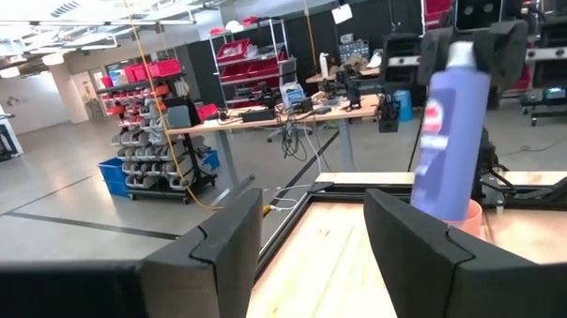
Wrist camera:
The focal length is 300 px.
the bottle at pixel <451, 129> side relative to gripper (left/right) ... right
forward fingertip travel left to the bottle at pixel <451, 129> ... 5.7 inches
